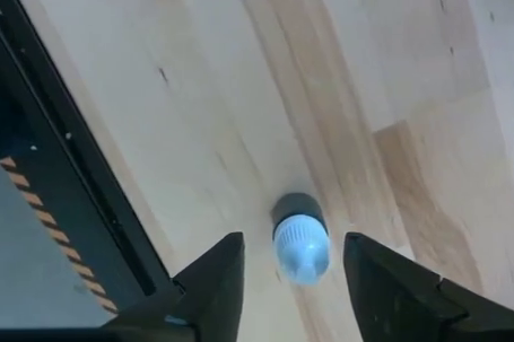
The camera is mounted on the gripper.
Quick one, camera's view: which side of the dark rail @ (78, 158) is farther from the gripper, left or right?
left
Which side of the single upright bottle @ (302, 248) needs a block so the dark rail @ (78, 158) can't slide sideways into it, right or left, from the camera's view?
left
